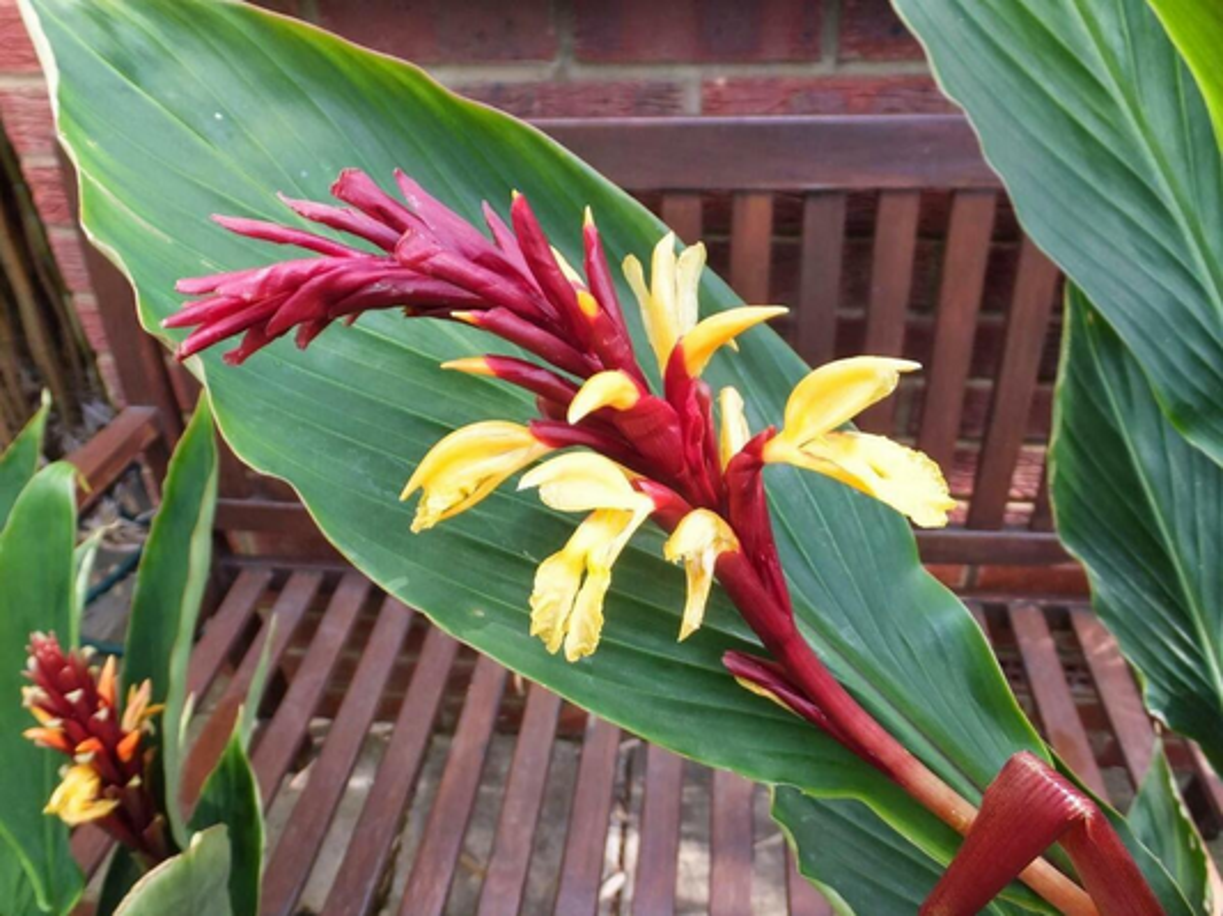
Input: Estimate the camera's range to the large green leaf at column 175, row 595. (Unit: cm) Digits only.
Output: 98.3
Input: i need the depth for the red brick at column 824, row 95
(Unit: cm) Digits only.
Output: 125.6
Input: Find the depth of the point at column 310, row 70. (Unit: cm) Digits only.
Output: 83.7
Input: More than 40 cm between the camera and the red flower spike at column 95, row 747?
Output: yes
Input: So how far away from us is the point at column 937, row 643 in this picture, in cm? Digits only.
Output: 82.1
Input: distance from camera to the bench slat at column 1015, row 386, in cm? Digits only.
Output: 128.5
